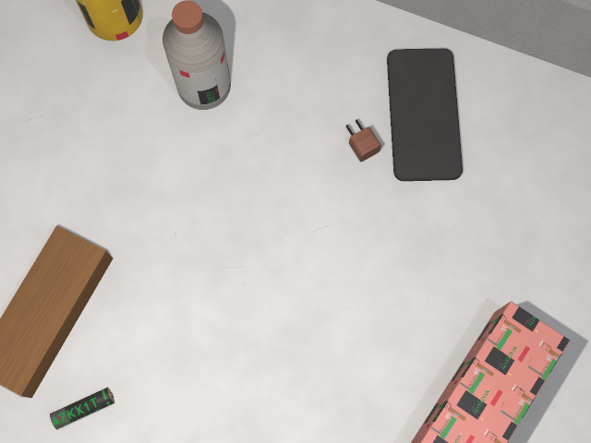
deeper object, the spot at x=534, y=253 vs the spot at x=564, y=47: The spot at x=564, y=47
distance from camera to the phone seen at x=424, y=114: 99.2 cm
the charger seen at x=364, y=142 depth: 96.3 cm
estimated depth of the block seen at x=47, y=308: 90.1 cm
the spot at x=153, y=396 observed depth: 91.7 cm
the spot at x=59, y=330 distance to camera: 89.7 cm
